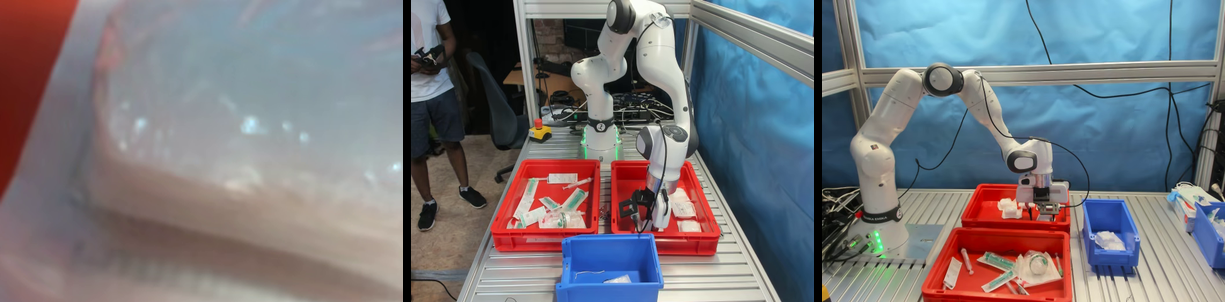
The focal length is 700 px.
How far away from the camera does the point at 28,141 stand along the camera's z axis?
0.10 m

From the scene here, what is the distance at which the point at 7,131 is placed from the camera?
10.5cm

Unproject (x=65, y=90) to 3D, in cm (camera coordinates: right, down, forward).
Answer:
(-2.1, -0.9, 10.8)

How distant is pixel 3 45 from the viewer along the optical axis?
0.11 m

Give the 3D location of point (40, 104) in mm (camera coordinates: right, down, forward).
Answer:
(-24, -7, 107)

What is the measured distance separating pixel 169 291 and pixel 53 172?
0.02m

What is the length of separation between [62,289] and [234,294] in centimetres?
2.3

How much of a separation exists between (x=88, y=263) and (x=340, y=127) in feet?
0.13

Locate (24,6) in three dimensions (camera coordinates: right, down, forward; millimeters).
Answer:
(-28, -23, 114)

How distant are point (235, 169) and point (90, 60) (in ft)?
0.13

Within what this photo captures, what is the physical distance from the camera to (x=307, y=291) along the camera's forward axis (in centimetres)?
9.5

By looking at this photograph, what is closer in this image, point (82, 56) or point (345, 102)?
point (345, 102)

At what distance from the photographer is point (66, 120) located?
106 millimetres

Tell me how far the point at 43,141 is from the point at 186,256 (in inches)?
1.08

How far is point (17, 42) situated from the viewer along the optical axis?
4.38 inches

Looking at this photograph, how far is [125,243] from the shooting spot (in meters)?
0.10

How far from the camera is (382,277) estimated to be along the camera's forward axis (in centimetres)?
9.5

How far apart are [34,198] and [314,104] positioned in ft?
0.14

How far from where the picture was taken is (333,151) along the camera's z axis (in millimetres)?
81
